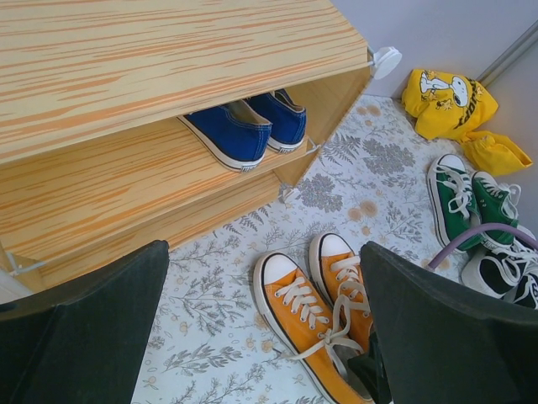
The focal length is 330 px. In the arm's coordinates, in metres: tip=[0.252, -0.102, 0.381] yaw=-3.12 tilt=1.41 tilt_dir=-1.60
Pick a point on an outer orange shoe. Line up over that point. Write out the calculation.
Outer orange shoe: at (292, 307)
Spot straight below the gripper: (187, 348)
Error right in the picture ≈ 0.141 m
Error up in the picture ≈ 0.056 m
Picture right, in the arm's axes = (cos(yaw), sin(yaw)) = (cos(-3.12), sin(-3.12)) = (-1.000, -0.022)
Picture up, in the arm's axes = (-sin(yaw), cos(yaw)) = (0.022, -1.000)
Move = error right · picture right + error up · picture up = 0.141 · (-1.000, -0.022) + 0.056 · (0.022, -1.000) = (-0.140, -0.059) m
Target = tip + move = (0.252, -0.102) + (-0.140, -0.059) = (0.112, -0.161) m
Distance to move = √((-0.140)² + (-0.059)²) = 0.152 m
Lined up before the move (within 0.02 m)? 0.152 ≥ 0.02, so no
